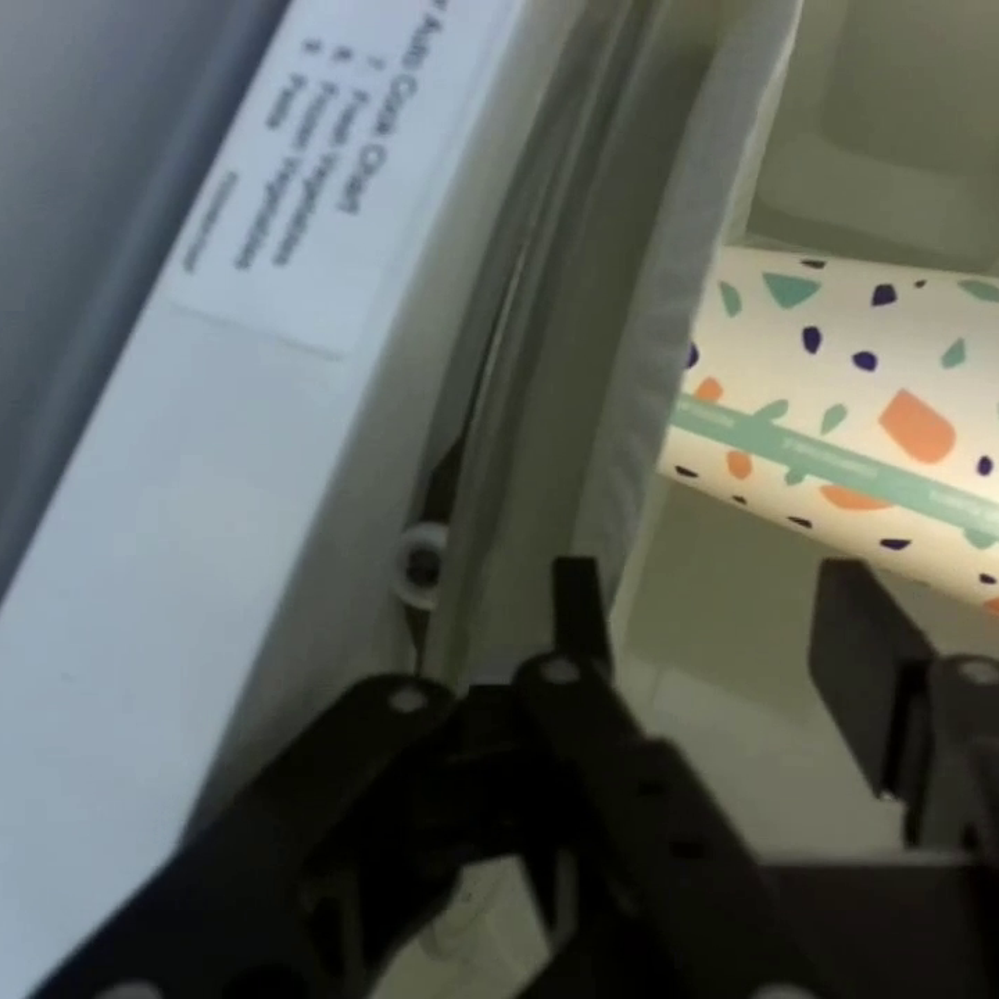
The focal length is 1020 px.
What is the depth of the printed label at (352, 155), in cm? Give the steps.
Physical span ≈ 2.6 cm
Edges: (242, 108), (432, 190)
Span in the image = √((432 − 242)² + (190 − 108)²) = 207 px
Depth = focal length × physical span / span in the image = 1020 × 2.6 / 207 = 12.8 cm
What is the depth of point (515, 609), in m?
0.166
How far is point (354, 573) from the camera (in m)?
0.132
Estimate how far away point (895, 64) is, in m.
0.340
